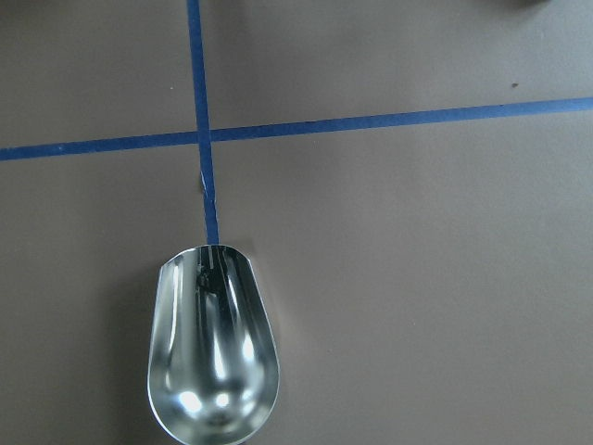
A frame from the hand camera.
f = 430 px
Taking depth into account, point (x=64, y=348) and point (x=568, y=427) are 43 cm apart.
Point (x=130, y=67) is at a depth of 35 cm.
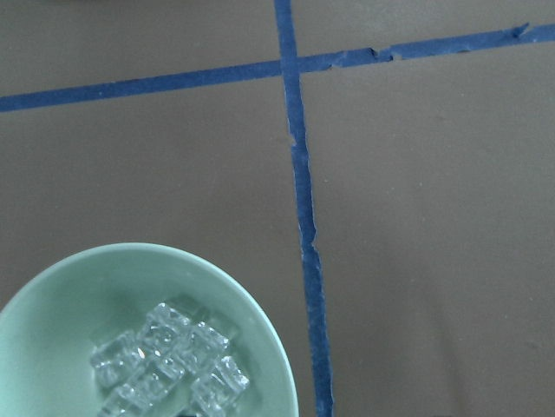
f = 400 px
Taking depth into account, point (x=187, y=306) and point (x=90, y=286) are 5 cm apart.
Point (x=90, y=286) is at a depth of 19 cm.
